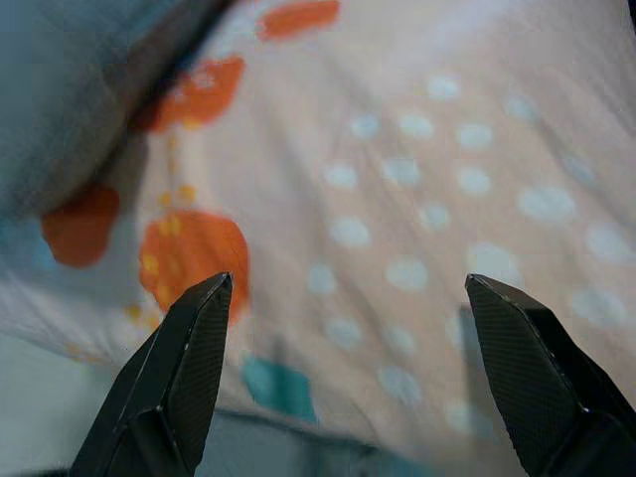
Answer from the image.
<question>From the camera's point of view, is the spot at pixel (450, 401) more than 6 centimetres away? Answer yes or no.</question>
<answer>yes</answer>
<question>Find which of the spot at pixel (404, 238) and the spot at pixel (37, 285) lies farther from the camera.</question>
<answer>the spot at pixel (37, 285)</answer>
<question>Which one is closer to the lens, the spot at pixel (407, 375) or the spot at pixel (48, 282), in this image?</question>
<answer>the spot at pixel (407, 375)</answer>
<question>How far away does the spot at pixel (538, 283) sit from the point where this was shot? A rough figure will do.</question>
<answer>about 14 centimetres</answer>
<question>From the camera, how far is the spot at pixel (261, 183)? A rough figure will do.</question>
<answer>about 20 centimetres</answer>
